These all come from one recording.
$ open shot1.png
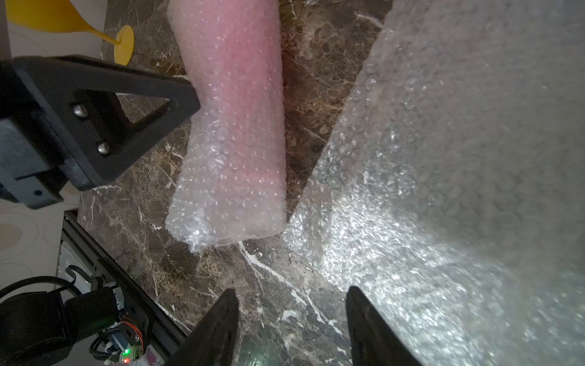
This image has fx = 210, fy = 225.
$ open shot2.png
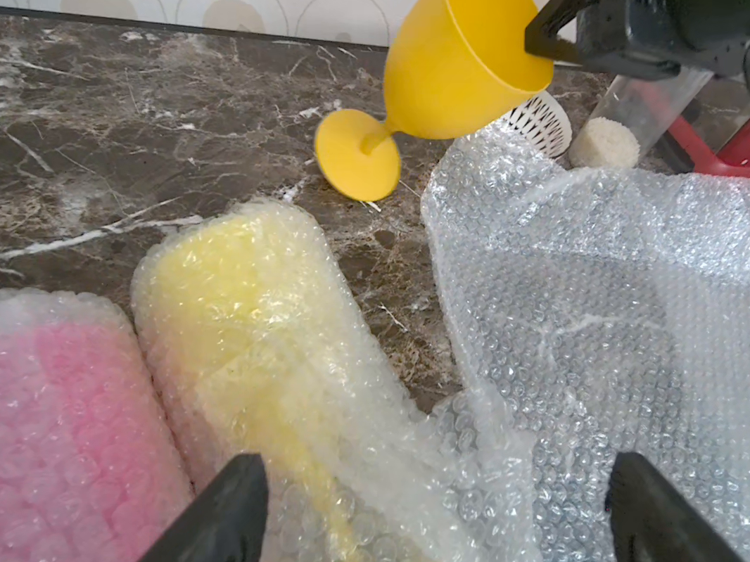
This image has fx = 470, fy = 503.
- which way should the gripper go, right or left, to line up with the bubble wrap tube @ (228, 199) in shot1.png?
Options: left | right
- left
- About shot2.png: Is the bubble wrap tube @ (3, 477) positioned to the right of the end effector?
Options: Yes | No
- No
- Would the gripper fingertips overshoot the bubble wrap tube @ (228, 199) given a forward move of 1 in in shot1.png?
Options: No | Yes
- No
